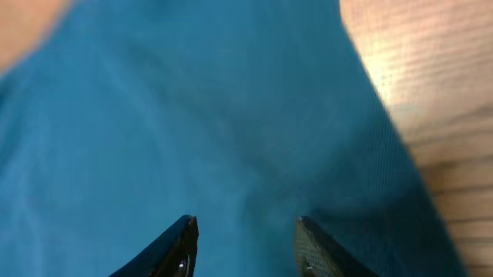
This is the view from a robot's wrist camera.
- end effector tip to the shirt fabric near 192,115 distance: 9 centimetres
